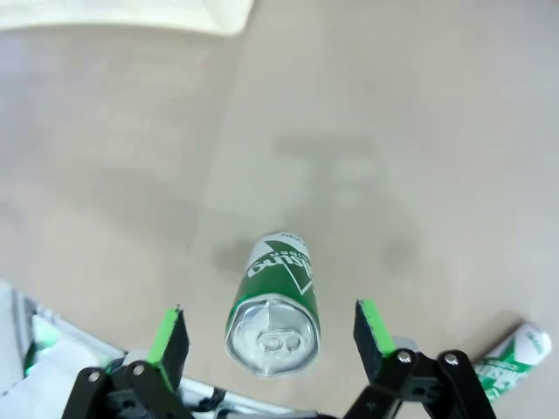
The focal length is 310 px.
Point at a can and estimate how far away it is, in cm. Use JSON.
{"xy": [272, 335], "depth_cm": 15.1}
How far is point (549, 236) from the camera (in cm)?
26.1
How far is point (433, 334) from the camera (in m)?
0.286
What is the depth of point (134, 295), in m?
0.298
